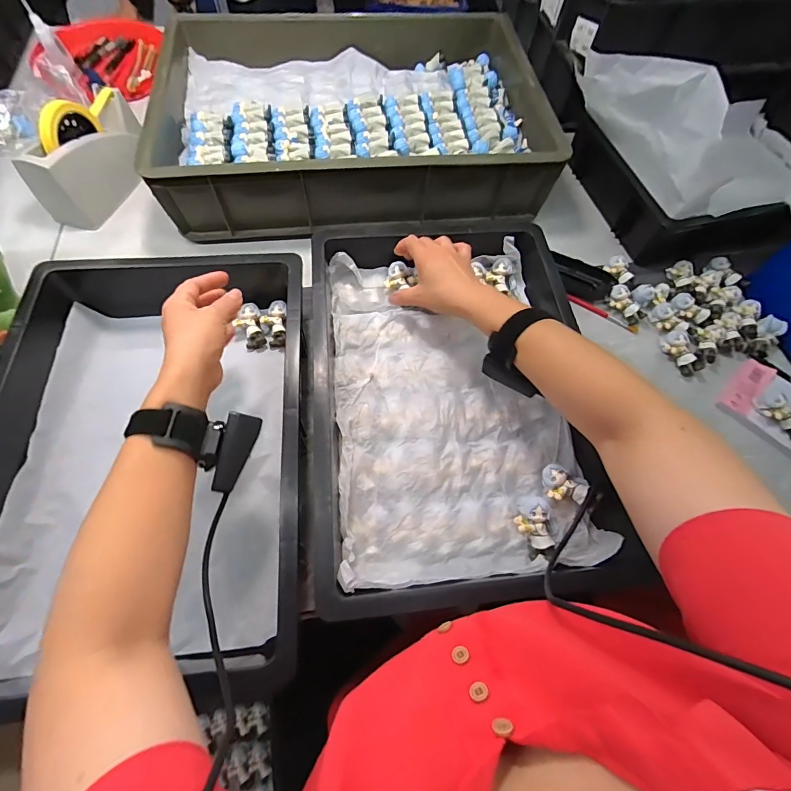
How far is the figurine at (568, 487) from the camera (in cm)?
42.3
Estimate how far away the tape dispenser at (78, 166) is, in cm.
60.4
